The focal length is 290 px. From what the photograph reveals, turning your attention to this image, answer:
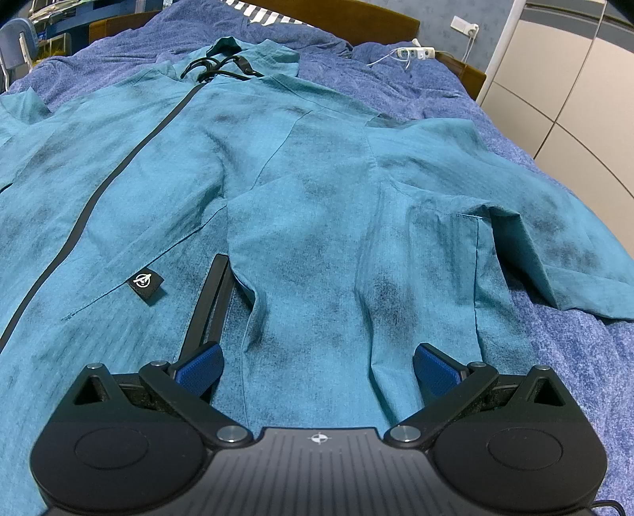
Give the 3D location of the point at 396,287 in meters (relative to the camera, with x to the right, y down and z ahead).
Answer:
(0.044, 0.009, 0.169)

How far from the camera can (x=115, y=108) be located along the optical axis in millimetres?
325

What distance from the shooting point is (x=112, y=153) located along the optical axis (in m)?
0.26

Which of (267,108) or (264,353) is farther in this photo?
(267,108)

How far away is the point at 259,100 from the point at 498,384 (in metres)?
0.41

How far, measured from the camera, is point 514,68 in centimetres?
115.5

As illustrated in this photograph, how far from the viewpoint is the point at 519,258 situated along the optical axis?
21.3 cm

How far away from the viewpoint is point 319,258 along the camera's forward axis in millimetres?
185

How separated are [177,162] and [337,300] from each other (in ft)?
0.72

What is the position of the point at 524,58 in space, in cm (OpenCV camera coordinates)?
(118.3, -124.3, 104.5)

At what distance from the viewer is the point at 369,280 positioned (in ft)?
0.57

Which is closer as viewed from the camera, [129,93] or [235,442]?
[235,442]

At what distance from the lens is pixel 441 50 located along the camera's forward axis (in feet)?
4.47

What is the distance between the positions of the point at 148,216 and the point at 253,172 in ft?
0.32

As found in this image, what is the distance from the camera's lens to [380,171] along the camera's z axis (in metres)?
0.23

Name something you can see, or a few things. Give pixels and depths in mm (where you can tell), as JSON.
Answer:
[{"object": "bed", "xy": [562, 341], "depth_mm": 170}, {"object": "brown headboard", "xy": [356, 15]}, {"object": "zipper", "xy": [99, 190], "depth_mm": 213}, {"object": "white wardrobe", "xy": [562, 87]}, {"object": "white power strip", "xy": [412, 52], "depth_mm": 1000}]

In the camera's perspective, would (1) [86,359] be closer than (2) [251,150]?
Yes

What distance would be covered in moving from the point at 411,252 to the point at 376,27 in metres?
1.88
